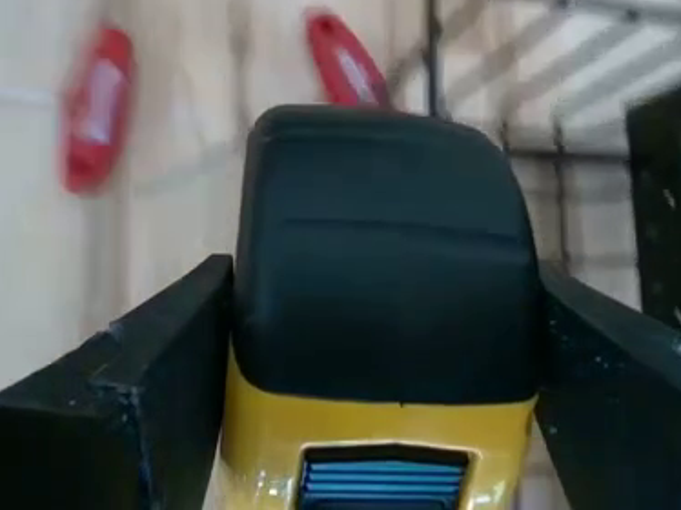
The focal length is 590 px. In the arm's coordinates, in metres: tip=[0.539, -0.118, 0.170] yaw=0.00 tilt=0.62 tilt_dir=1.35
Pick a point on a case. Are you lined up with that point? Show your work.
Case: pixel (259, 308)
Where the gripper would land if lowered vertically: (375, 284)
Gap right in the picture: about -0.023 m
Gap up in the picture: about -0.005 m
Picture right, in the arm's axes = (cos(yaw), sin(yaw)) = (cos(0.00), sin(0.00)) = (1.000, 0.000)
Picture up, in the arm's axes = (-sin(yaw), cos(yaw)) = (0.000, 1.000)
Move = gap right * picture right + gap up * picture up = -0.023 * (1.000, 0.000) + (-0.005) * (0.000, 1.000) = (-0.023, -0.005) m
New position = tip + move = (0.539, -0.118) + (-0.023, -0.005) = (0.516, -0.123) m
Length of the move = sqrt((-0.023)^2 + (-0.005)^2) = 0.024 m
Lined up (within 0.02 m)? 0.024 >= 0.02, so no
